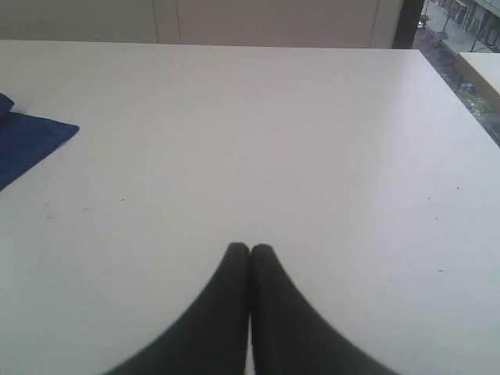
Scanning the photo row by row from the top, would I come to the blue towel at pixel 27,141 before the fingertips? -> Yes.
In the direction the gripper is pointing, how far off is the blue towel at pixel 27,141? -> 32.6 cm.
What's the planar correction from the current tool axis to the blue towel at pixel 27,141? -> Left by 24.7 cm / down by 5.1 cm.
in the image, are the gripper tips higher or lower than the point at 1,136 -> Lower.
